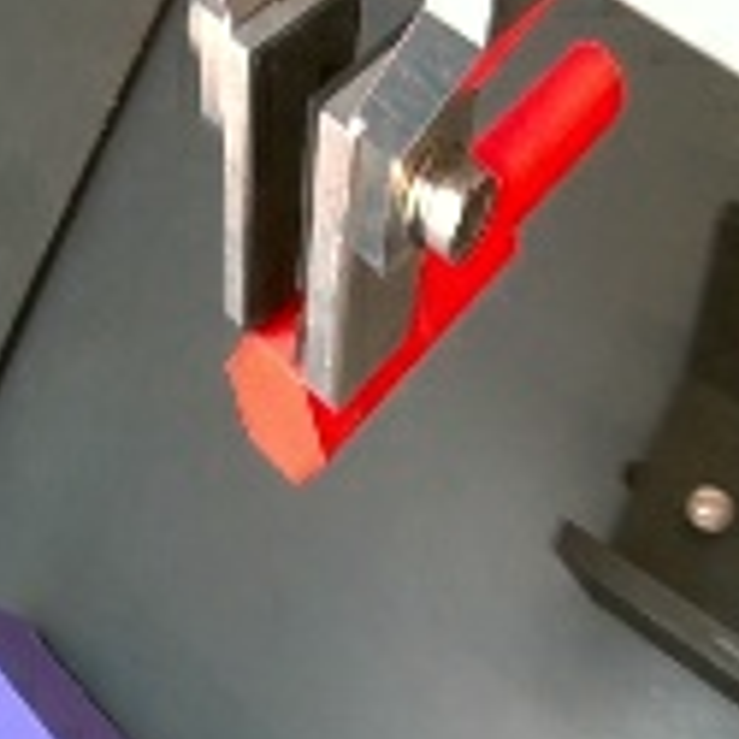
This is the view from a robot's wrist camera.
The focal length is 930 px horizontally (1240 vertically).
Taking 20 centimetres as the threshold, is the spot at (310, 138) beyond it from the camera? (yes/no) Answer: no
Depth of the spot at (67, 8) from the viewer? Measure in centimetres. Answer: 42 centimetres
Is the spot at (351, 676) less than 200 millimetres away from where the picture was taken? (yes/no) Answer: no
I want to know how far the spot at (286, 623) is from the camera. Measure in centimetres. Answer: 33 centimetres
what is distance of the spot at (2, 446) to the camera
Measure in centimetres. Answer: 41 centimetres
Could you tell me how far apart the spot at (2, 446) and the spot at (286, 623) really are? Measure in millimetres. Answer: 168 millimetres
